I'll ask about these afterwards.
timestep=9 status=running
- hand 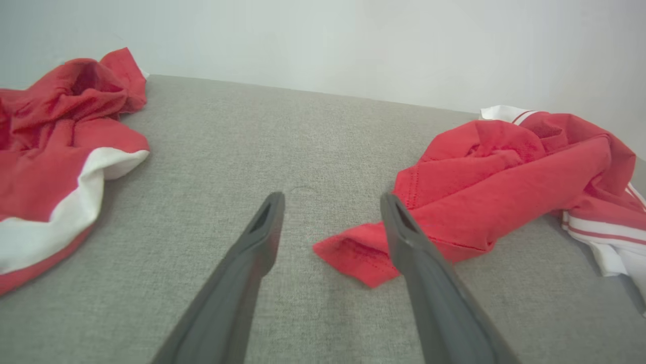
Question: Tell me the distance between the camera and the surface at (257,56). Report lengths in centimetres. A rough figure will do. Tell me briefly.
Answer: Close to 50 cm.

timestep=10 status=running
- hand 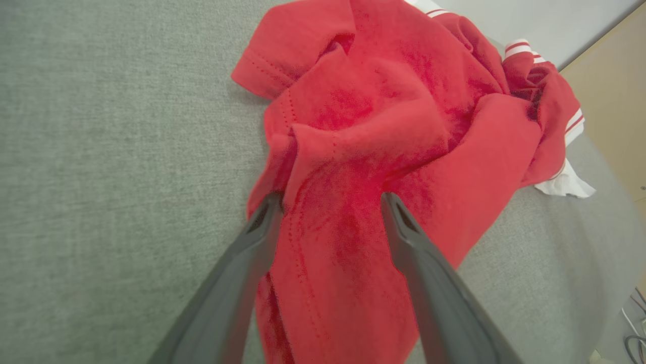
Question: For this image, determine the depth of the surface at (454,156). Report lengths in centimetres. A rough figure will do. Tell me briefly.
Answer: About 15 cm.

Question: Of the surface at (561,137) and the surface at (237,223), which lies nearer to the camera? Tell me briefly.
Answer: The surface at (237,223), by the look of it.

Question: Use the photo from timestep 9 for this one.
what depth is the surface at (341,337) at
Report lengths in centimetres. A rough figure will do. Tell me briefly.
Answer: It's 13 cm away.

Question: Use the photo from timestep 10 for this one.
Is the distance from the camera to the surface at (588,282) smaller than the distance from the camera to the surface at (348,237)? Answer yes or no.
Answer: No.

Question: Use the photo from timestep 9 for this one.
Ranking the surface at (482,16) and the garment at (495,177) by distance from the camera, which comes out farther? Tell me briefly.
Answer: The more distant is the surface at (482,16).

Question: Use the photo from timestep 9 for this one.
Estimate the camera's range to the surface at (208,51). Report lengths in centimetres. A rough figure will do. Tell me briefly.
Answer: I'd say 49 cm.

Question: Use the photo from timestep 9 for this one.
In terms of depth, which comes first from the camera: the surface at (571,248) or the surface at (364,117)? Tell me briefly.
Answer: The surface at (571,248).

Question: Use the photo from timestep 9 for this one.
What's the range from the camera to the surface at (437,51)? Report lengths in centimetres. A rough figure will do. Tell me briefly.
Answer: Depth: 52 cm.

